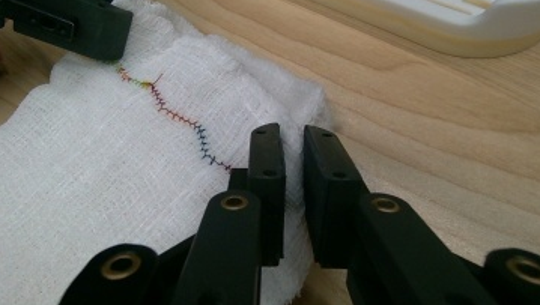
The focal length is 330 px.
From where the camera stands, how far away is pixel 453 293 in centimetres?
5.0

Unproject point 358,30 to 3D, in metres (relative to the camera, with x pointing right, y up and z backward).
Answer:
(0.039, 0.054, -0.144)

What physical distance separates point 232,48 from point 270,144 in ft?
0.207

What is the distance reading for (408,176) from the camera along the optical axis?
0.359 ft

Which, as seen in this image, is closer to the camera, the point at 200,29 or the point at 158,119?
the point at 158,119

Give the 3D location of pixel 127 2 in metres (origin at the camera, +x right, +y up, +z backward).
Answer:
(-0.062, 0.065, -0.137)

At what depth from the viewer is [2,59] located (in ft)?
0.547

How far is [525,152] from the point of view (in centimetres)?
10.8

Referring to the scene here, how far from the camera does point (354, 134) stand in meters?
0.119

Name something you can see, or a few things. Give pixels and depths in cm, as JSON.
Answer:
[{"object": "cloth", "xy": [81, 158], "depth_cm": 12.0}]

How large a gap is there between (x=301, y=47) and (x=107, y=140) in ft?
0.292

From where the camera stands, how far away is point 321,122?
0.106 metres

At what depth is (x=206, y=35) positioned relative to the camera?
5.90 inches

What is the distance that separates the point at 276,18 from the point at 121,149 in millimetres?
93

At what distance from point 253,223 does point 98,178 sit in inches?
3.09

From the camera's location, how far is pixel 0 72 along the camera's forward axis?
6.36 inches

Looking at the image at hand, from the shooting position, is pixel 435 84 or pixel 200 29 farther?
pixel 200 29

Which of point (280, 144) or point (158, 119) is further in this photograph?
point (158, 119)
